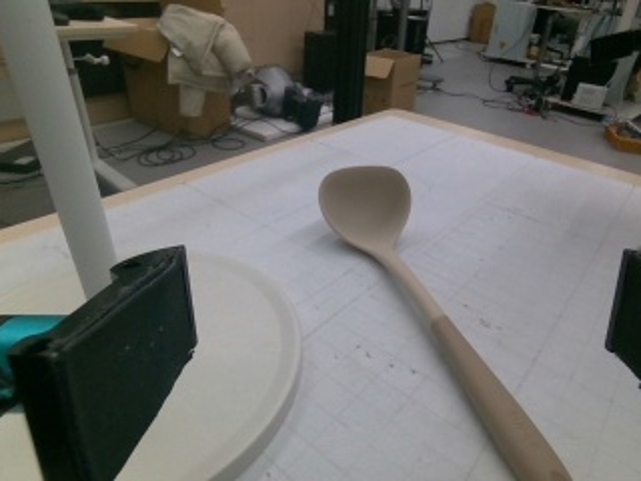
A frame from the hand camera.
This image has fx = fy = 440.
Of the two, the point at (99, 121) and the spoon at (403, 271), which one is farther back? The point at (99, 121)
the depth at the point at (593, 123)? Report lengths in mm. Roughly 3017 mm
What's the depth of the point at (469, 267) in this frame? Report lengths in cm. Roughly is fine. Roughly 36 cm
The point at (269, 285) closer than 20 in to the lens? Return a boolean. True
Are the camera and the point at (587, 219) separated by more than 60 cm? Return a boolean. False
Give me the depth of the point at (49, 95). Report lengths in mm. Roughly 181 mm
